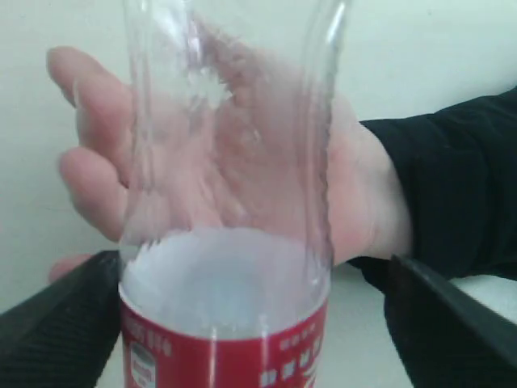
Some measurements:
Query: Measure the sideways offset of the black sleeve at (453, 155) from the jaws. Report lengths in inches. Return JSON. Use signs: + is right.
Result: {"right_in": 3.6}
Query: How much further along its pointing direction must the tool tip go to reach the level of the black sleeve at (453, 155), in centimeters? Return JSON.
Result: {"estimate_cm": 8.1}
